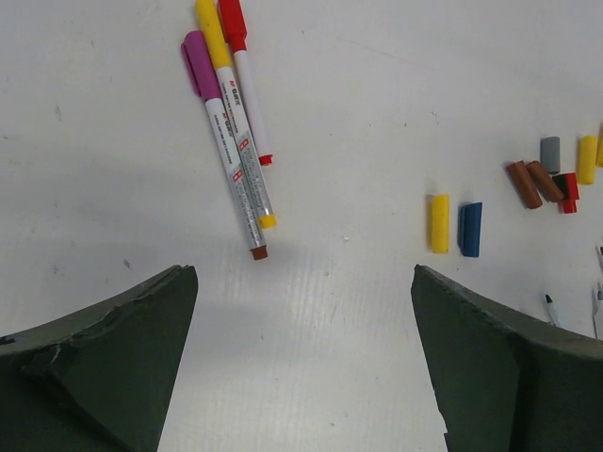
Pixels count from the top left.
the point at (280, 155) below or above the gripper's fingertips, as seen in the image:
above
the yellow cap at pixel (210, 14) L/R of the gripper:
left
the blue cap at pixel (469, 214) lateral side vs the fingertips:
right
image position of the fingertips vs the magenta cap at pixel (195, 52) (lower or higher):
lower
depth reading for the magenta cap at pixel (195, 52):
21.6 centimetres
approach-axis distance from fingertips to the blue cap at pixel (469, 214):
10.4 centimetres
